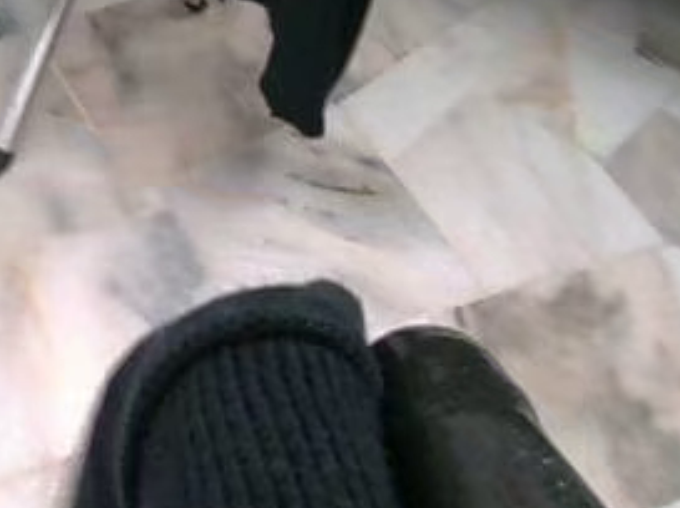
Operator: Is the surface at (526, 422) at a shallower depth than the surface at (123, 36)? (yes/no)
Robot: Yes.
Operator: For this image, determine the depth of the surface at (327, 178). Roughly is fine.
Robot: 135 cm.
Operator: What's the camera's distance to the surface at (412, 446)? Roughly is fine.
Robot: 8 cm.
